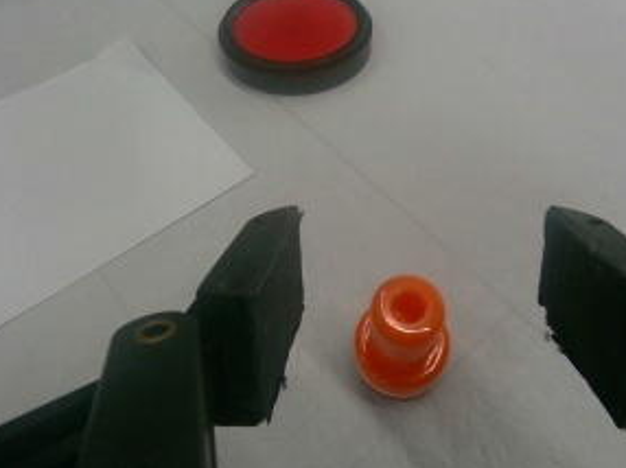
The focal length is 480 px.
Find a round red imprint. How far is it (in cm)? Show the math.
Location: (294, 25)
Endpoints: (233, 27), (355, 27)
Size in pixels = 355 − 233 = 122 px
Actual size ≈ 5.5 cm
Depth = focal length × actual size ÷ size in pixels = 480 × 5.5 ÷ 122 = 21.6 cm
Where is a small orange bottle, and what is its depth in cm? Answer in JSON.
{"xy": [401, 331], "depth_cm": 10.9}
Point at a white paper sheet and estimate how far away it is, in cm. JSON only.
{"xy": [62, 173], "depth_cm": 17.9}
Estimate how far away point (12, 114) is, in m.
0.197
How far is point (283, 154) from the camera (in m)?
0.187
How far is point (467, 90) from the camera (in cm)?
20.9
